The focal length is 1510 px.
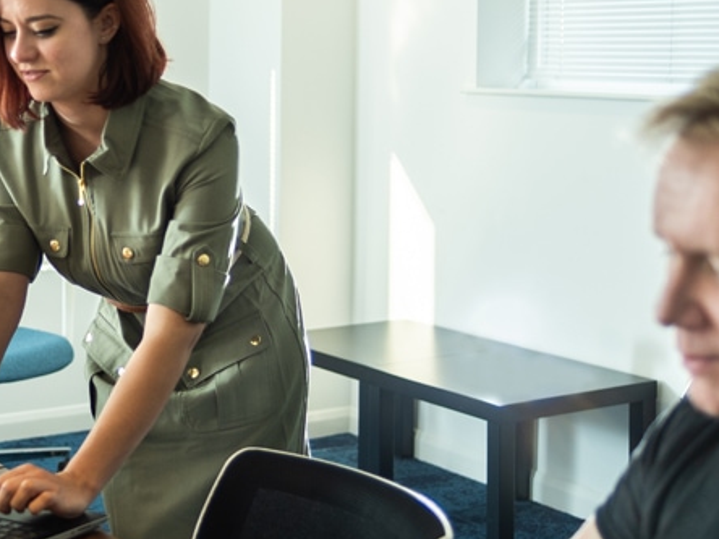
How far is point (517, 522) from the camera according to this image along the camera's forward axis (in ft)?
15.1

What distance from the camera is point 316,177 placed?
5.40 metres

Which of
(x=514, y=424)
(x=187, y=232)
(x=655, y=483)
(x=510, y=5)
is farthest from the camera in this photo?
(x=510, y=5)

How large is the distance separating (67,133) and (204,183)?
26cm

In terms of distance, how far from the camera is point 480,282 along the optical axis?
16.2ft

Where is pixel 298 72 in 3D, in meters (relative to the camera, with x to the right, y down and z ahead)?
(-0.21, -0.69, 5.30)

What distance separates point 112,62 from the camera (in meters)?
2.32

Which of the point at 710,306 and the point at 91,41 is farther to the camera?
the point at 91,41

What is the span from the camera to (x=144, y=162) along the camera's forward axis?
2.36m

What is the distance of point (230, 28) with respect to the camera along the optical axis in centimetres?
551

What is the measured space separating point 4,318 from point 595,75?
274 centimetres

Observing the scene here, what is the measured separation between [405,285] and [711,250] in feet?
13.6

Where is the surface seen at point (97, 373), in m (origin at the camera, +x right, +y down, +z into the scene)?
(-0.46, 0.18, 2.65)

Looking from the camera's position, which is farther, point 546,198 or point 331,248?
point 331,248

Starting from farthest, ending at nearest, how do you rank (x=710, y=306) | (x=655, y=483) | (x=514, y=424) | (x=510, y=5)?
(x=510, y=5), (x=514, y=424), (x=655, y=483), (x=710, y=306)

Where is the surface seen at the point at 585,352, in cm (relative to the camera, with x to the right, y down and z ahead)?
(68, 25, 457)

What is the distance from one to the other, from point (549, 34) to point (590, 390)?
50.2 inches

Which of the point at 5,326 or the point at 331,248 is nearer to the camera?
the point at 5,326

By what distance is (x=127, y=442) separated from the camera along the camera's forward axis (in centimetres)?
208

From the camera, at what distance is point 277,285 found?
2607 millimetres

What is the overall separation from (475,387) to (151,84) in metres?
2.08

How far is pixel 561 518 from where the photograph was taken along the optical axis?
463 cm

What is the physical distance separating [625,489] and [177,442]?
4.01 ft
